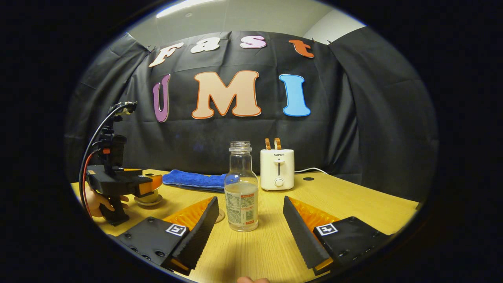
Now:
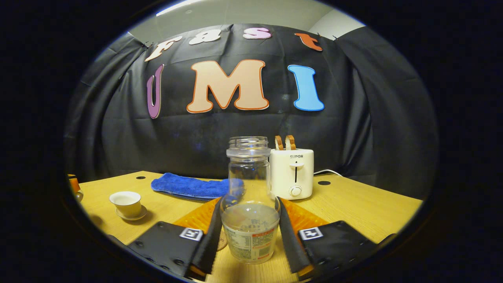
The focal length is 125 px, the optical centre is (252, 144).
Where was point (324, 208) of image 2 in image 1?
[304, 199]
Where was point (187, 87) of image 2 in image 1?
[191, 95]
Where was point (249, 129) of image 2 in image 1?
[244, 133]
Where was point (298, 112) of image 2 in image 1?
[286, 118]
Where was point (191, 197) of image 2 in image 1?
[197, 187]
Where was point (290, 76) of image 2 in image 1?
[281, 85]
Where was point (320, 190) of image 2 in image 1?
[303, 184]
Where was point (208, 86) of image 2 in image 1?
[209, 95]
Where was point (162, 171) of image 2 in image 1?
[168, 169]
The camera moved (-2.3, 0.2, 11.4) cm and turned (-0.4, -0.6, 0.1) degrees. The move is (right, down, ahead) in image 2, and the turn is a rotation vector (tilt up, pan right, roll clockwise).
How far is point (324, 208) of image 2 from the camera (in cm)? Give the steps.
In image 1: (304, 199)
Lens distortion: too large to triangulate
Depth ≈ 27.6 cm
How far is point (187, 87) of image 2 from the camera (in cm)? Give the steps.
In image 1: (191, 95)
Lens distortion: too large to triangulate
Depth ≈ 54.2 cm
